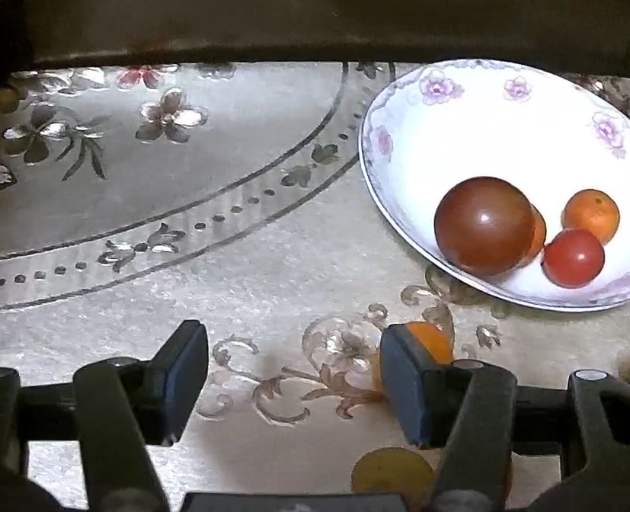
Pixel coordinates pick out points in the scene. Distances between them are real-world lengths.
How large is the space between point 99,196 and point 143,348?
9.5 cm

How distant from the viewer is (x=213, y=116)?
12.76 inches

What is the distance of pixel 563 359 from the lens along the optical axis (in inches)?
9.55

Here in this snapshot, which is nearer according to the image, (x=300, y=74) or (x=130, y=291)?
(x=130, y=291)

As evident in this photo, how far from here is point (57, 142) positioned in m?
0.30

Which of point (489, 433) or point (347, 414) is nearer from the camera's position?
point (489, 433)

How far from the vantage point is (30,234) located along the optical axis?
25.9 cm

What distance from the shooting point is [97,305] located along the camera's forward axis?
241 millimetres

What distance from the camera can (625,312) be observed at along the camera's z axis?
0.26 m

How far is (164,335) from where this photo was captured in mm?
235

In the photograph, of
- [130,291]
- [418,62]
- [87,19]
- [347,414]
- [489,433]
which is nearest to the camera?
[489,433]

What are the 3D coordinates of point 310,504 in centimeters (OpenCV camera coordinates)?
(0.0, 2.9, 6.1)

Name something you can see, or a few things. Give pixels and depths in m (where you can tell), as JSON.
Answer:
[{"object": "white floral bowl", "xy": [519, 132], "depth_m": 0.323}, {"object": "big dark-red tomato", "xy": [484, 224], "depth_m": 0.214}, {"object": "loose orange", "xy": [431, 340]}]

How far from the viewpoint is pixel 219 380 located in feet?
0.74

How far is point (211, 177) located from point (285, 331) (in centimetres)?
10.0

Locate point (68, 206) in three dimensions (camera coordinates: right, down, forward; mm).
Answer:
(-127, -24, 274)

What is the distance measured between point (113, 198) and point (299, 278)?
106mm

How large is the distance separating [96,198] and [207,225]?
62 millimetres
